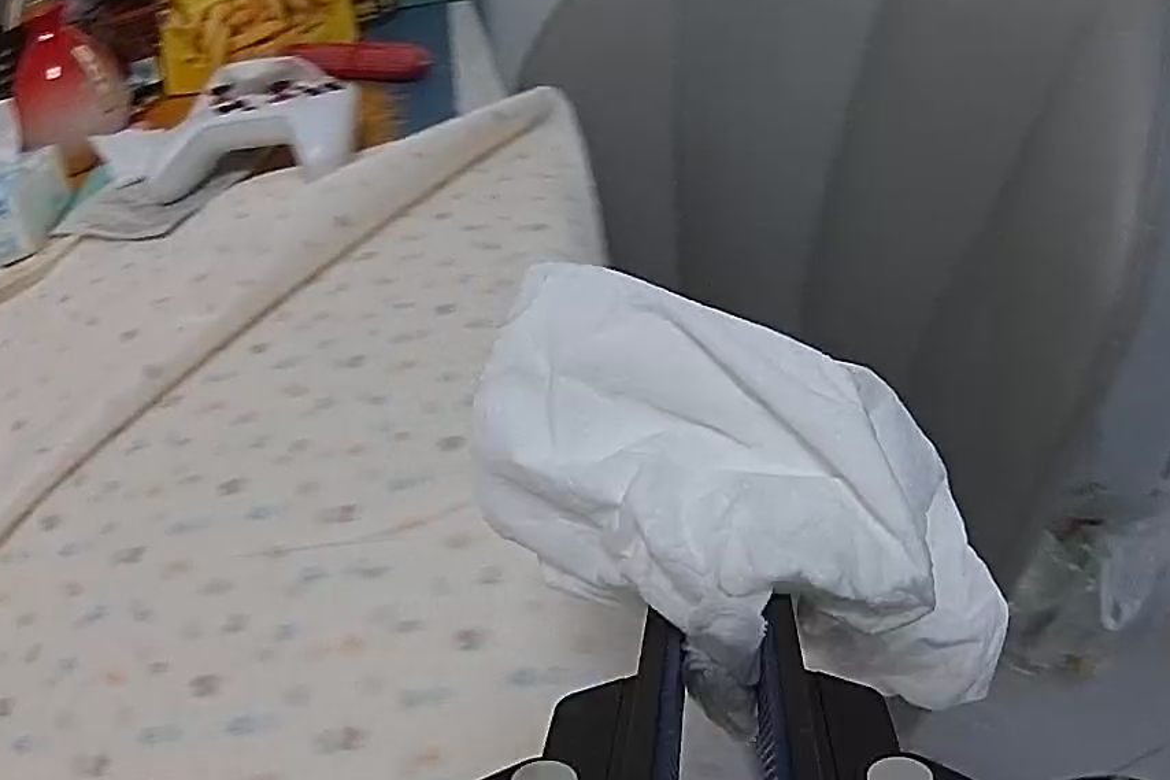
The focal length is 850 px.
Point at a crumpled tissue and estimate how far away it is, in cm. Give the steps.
Pixel: (725, 464)
Edges: (651, 607), (861, 365)
Size in pixels = √((861 - 651)² + (607 - 365)²) = 320 px
Real size ≈ 4.8 cm
Depth = focal length × real size / size in pixels = 850 × 4.8 / 320 = 12.8 cm
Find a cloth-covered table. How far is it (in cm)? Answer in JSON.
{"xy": [28, 559], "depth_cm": 24.7}
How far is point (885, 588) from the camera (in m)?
0.111
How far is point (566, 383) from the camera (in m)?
0.122
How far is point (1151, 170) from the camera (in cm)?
34.9
